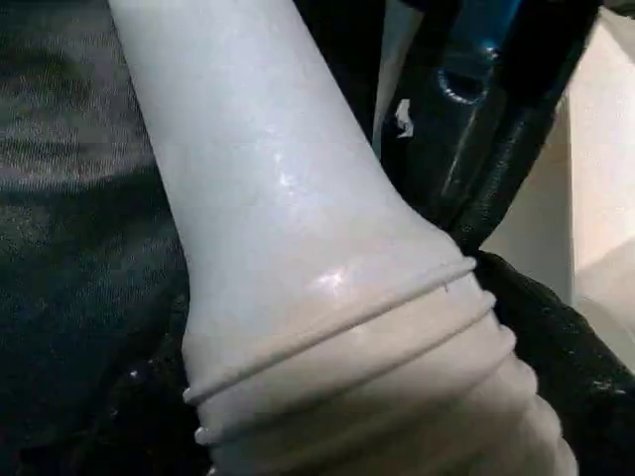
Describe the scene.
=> A smooth, off-white tube-like object fills the middle of this close-up, flaring into a wider section with raised ridges. Dark, fabric-like material is on the left, and shiny black parts are around the object. A pale surface shows at the right edge.
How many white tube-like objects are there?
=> Just one.
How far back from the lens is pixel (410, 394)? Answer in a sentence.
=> Relative to the camera, pixel (410, 394) sits at a depth of 5.4 cm.
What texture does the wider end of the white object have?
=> It has raised, roughly parallel ridges running across it.
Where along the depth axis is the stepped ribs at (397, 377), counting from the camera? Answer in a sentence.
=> The estimated depth of the stepped ribs at (397, 377) from the camera is 5.4 cm.
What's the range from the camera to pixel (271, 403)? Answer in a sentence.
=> In camera coordinates, pixel (271, 403) has a depth of 5.4 cm.
